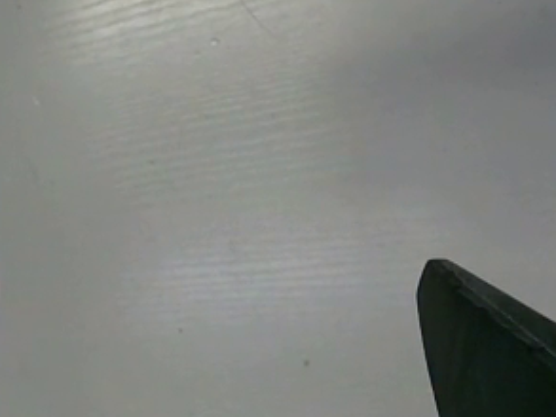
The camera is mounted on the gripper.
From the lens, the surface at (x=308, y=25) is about 28cm away.
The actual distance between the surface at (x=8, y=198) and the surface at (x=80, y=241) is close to 4cm.
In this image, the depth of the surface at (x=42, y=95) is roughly 32cm.
